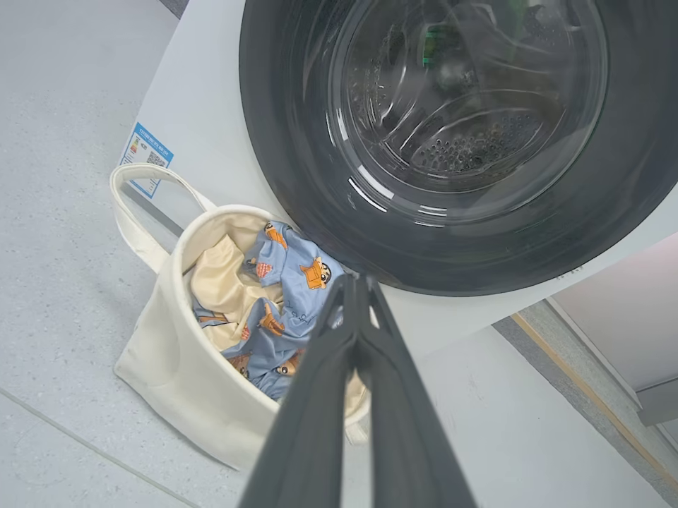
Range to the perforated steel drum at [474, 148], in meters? 0.430
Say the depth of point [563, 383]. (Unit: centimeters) 136.1
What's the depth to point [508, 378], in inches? 46.1
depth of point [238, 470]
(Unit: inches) 19.4
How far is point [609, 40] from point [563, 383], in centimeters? 146.0
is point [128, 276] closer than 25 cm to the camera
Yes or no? no
